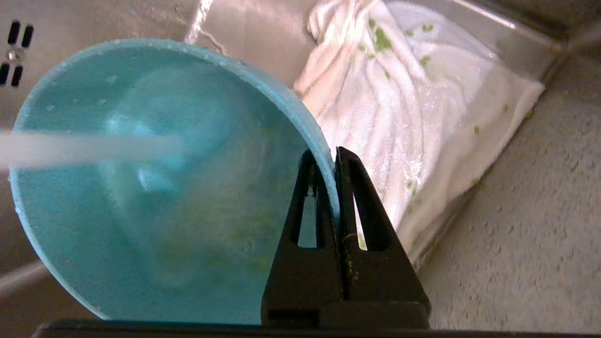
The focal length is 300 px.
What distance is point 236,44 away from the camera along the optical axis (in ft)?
1.254

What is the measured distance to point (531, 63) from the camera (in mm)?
339

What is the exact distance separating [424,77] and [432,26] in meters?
0.059

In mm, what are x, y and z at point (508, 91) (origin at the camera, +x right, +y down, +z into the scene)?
(232, -88, 339)

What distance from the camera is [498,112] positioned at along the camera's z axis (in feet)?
1.115

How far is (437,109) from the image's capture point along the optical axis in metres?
0.352

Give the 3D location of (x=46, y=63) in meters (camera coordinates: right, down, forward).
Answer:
(-0.210, -0.086, 0.245)

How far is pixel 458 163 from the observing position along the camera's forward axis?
0.348 meters

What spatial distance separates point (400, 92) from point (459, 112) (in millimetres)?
72

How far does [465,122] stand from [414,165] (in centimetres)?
7.5

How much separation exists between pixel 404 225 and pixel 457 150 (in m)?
0.106

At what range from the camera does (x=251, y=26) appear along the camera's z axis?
14.92 inches

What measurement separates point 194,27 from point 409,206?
0.346 metres

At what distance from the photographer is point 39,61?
24.2 cm

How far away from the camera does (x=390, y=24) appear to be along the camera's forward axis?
1.152ft

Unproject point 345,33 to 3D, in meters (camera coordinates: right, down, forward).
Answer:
(0.048, -0.155, 0.345)

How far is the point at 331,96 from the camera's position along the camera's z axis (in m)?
0.347

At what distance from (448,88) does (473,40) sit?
0.060 meters
